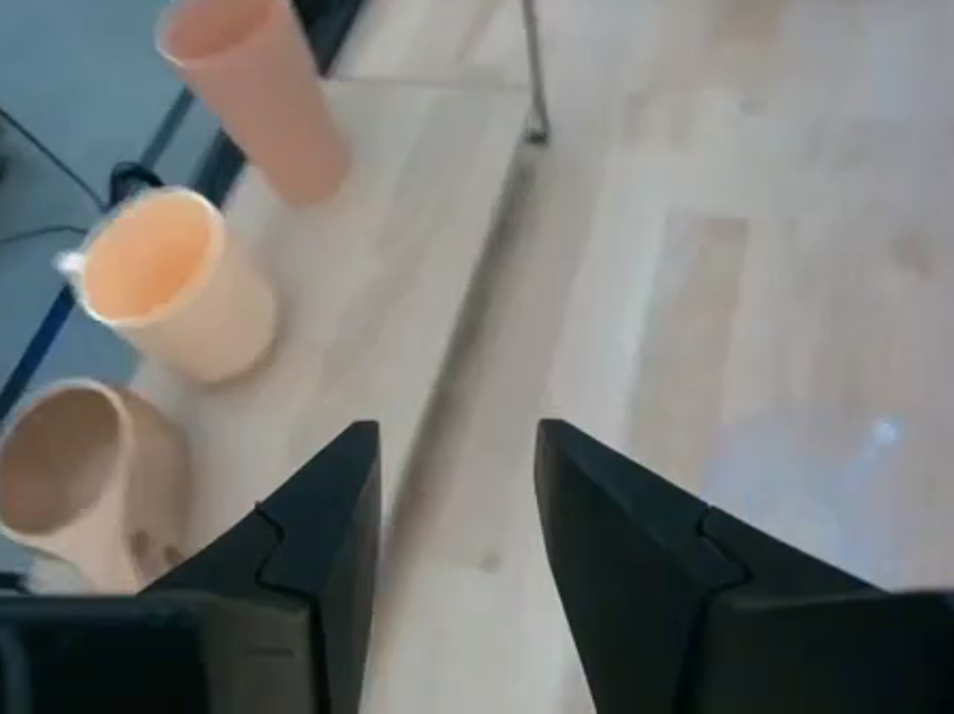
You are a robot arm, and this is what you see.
When a scanner sweeps this picture from top to bottom, does it reach the pale orange cup at (165, 272) later than the tan handled mug at (84, 479)? Answer: No.
With 12 o'clock as straight ahead, which is closer to the direction of the pale orange cup at (165, 272) for a viewer in front of the camera looking back at it: 3 o'clock or 9 o'clock? Answer: 3 o'clock.
If the robot was trying to centre the tan handled mug at (84, 479), did its aim overshoot to the right? Answer: Yes.
In top-left-origin pixel coordinates, would checking whether the y of the pale orange cup at (165, 272) is below the y of the tan handled mug at (84, 479) numerically return true? Answer: Yes.
The pale orange cup at (165, 272) sits toward which compass direction, east or west, if this photo was taken with the camera level and looking north? Answer: West.
Which half of the picture would contain the tan handled mug at (84, 479), left or right, after a flip that keeps the left and right edges where they are? Answer: Left.
